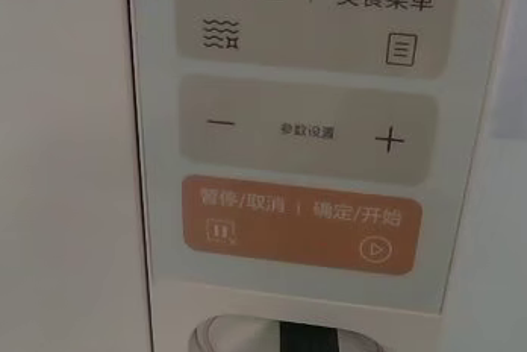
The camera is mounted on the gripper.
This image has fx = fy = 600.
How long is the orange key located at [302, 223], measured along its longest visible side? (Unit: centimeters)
I make the orange key located at [302, 223] about 5.8 centimeters.
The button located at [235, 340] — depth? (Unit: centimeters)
Looks like 16.9 centimeters.
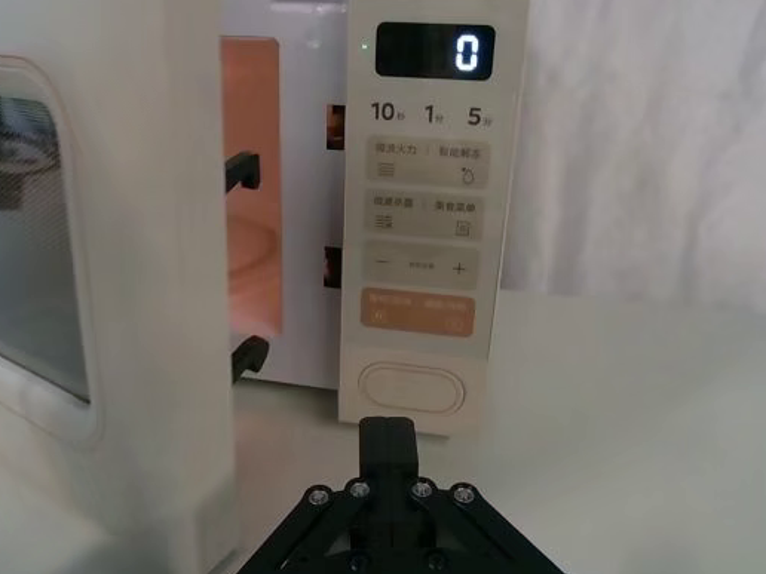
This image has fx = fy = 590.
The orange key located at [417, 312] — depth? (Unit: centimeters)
Looks like 30.3 centimeters.
